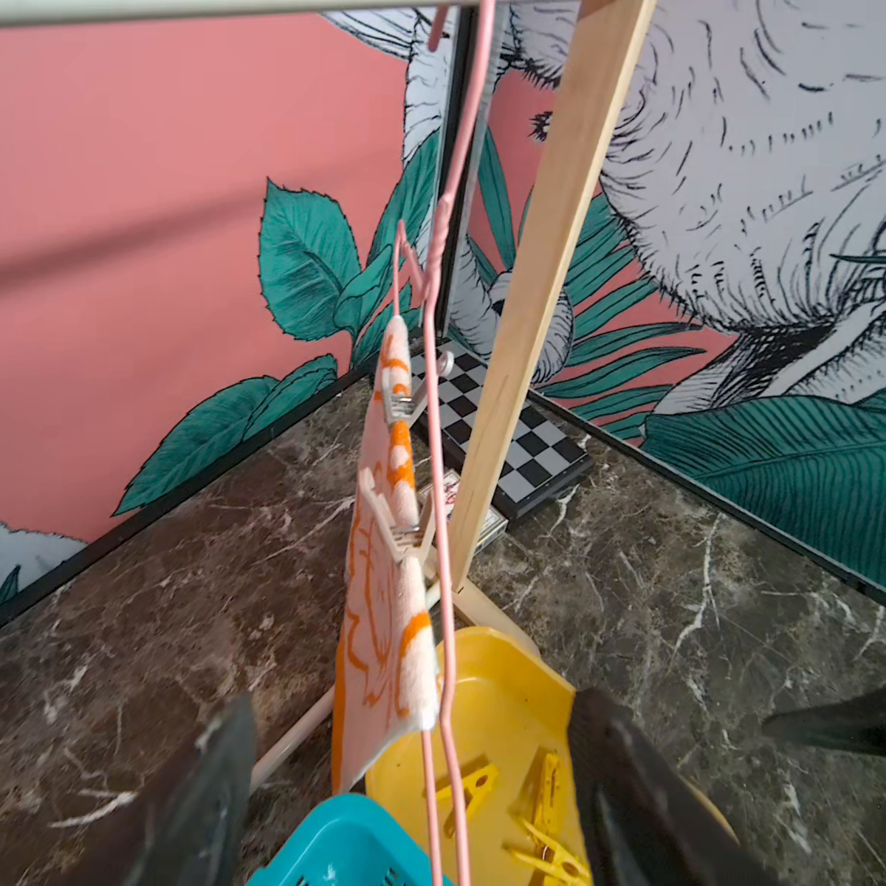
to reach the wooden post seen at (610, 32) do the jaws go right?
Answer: Yes
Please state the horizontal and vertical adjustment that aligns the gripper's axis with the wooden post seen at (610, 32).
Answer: Right 0.086 metres; up 0.133 metres
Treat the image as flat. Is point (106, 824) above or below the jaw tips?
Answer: Below
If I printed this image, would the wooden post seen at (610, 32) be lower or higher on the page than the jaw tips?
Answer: Higher
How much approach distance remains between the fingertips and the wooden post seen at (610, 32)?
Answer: 0.192 metres
